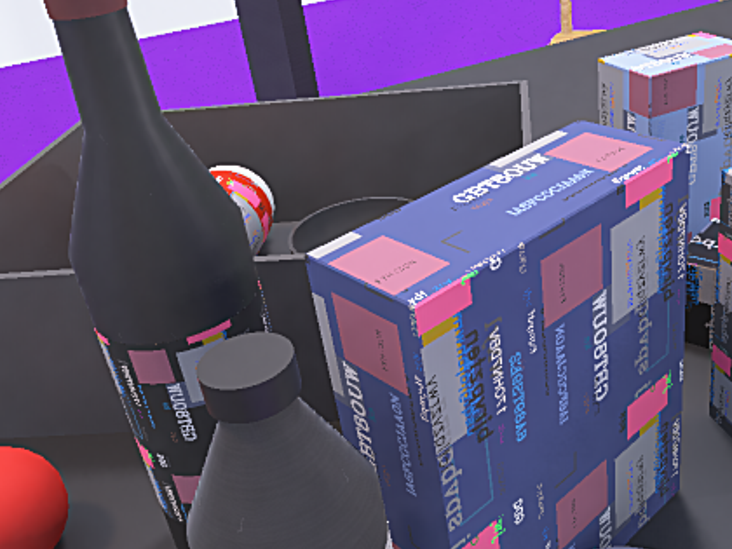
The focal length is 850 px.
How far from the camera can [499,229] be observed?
0.312 meters

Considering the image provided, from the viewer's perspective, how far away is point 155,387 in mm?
396

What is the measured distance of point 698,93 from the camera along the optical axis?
0.566m

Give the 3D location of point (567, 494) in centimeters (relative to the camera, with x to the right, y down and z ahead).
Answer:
(9.0, 9.8, 37.3)

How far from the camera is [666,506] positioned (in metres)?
0.444

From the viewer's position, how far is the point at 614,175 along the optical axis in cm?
33.7

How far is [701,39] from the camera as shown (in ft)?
1.974

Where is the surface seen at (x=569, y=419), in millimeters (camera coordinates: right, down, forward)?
(86, 61, 355)

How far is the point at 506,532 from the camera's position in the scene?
13.75 inches

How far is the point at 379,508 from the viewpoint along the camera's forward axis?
0.293m

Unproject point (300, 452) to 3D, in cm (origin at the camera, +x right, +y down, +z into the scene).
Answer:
(-2.0, 5.6, 27.4)

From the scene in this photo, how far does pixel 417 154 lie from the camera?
77.0cm
